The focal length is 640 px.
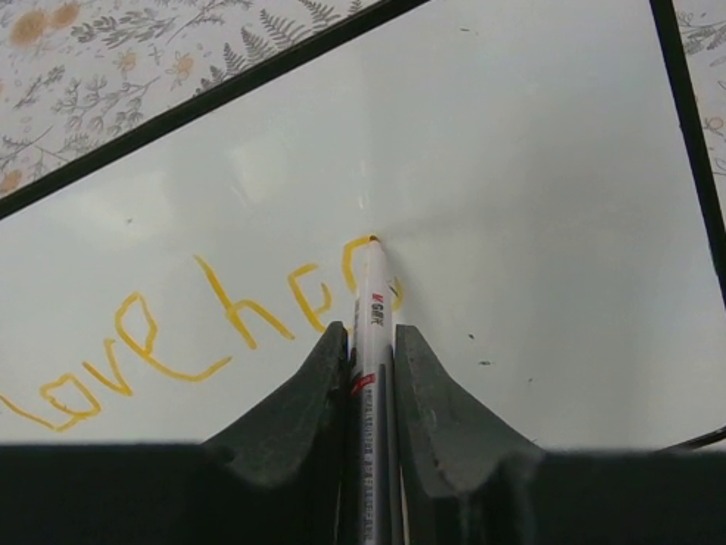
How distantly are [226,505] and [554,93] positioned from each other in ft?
0.565

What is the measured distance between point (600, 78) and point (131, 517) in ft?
0.609

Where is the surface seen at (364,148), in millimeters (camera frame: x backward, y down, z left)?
(-195, -38, -1)

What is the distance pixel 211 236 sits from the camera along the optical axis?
0.210 metres

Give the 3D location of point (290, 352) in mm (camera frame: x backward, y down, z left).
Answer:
(-232, 29, 26)

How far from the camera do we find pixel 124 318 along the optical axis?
0.737 feet

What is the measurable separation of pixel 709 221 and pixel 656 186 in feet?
0.083

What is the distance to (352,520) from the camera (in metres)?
0.093

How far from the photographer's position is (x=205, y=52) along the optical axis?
482 mm

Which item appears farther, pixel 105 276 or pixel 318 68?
pixel 105 276

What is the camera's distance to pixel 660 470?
33 millimetres

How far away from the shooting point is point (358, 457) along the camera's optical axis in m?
0.103

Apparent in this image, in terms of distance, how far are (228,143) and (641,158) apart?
12.8cm

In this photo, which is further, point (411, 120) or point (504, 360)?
point (504, 360)

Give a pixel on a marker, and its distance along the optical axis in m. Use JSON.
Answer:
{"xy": [373, 402], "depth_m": 0.117}

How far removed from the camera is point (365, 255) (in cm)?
19.8

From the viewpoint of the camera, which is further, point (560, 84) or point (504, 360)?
point (504, 360)

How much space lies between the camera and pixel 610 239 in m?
0.211
